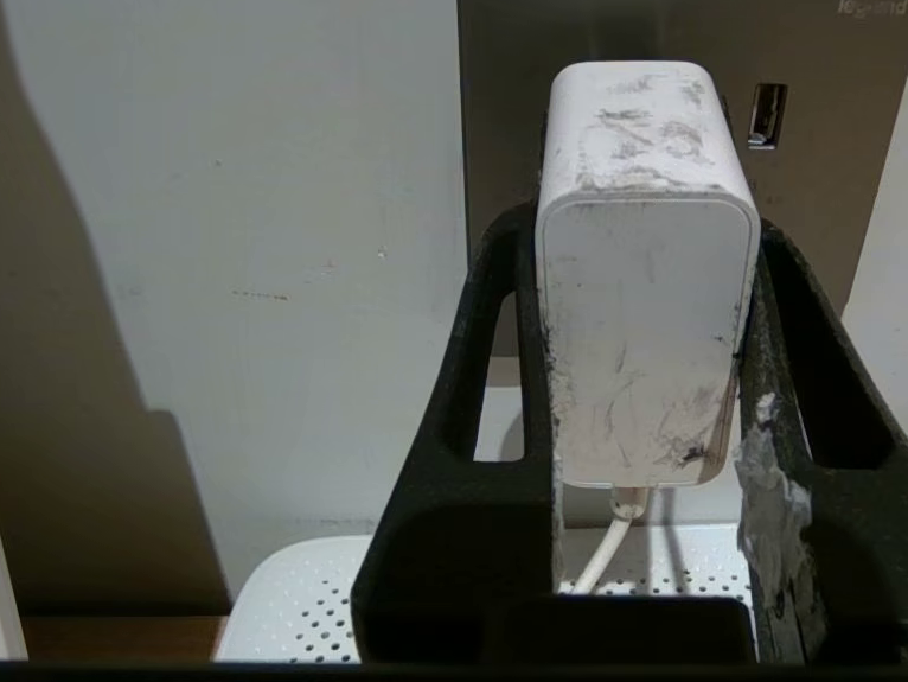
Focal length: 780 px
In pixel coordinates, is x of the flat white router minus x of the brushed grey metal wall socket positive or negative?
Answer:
Negative.
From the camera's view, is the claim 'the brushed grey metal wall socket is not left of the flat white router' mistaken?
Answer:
No.
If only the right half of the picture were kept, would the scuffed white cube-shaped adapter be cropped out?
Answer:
No.
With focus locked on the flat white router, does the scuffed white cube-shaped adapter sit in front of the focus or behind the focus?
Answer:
In front of the focus.
